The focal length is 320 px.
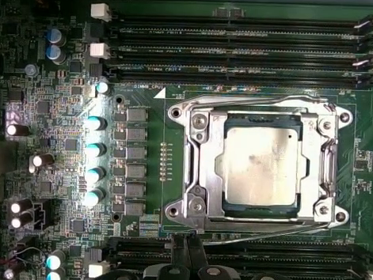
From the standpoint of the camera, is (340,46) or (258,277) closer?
(258,277)

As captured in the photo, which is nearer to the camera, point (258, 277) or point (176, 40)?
point (258, 277)

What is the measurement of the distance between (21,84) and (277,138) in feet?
0.476

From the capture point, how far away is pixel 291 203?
0.174m

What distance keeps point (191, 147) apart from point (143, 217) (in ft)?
0.158

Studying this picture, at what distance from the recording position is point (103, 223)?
176mm

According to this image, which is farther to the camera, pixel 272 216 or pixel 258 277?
pixel 272 216

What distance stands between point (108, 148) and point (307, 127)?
0.358 feet

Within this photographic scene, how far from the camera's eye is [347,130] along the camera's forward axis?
18.0cm

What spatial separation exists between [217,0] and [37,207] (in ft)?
0.496

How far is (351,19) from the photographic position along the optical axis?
0.177m

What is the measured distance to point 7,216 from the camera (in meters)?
0.172

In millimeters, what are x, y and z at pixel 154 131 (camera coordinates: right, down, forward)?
(-18, -5, 176)

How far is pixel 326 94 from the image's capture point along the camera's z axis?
0.585 feet

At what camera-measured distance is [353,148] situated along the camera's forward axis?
181 millimetres

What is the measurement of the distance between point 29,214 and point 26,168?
26 millimetres

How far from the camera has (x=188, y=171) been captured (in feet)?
0.566

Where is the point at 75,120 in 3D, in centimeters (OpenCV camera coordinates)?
(-6.3, -1.1, 17.4)

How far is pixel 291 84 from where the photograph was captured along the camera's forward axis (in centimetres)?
17.6

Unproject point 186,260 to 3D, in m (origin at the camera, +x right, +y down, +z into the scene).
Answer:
(0.000, 0.051, 0.133)
